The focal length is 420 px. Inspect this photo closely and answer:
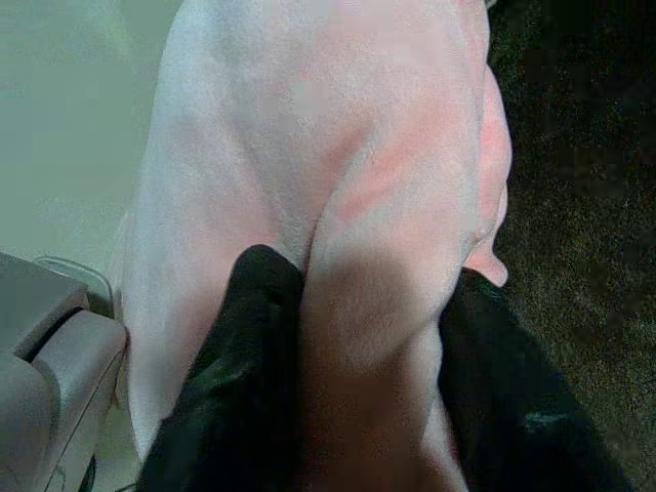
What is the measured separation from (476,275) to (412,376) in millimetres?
23

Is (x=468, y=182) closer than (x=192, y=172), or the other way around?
(x=468, y=182)

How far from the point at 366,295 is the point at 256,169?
47mm

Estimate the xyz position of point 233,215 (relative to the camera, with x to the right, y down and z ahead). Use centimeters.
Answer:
(-2.4, -0.7, 10.6)

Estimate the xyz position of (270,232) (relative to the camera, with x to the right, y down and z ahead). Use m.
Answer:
(-0.014, -0.002, 0.100)

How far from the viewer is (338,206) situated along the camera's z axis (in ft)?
0.254

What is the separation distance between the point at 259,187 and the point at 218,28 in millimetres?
41

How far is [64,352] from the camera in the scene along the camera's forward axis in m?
0.139

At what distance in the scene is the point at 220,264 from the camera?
10.8cm

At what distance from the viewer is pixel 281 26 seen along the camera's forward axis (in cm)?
9.0

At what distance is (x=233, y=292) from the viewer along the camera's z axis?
3.07 inches

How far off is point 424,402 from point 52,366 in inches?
4.98

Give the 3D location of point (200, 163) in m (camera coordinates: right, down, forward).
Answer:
(-0.034, -0.021, 0.110)

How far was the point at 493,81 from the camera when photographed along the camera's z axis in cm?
12.3

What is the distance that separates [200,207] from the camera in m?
0.111

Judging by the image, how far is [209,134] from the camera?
108 millimetres

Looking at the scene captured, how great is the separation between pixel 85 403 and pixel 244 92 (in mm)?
116

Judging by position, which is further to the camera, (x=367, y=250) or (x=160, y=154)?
(x=160, y=154)

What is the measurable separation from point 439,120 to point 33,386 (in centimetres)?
13.5

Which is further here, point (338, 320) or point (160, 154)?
point (160, 154)

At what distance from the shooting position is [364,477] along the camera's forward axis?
0.223 feet
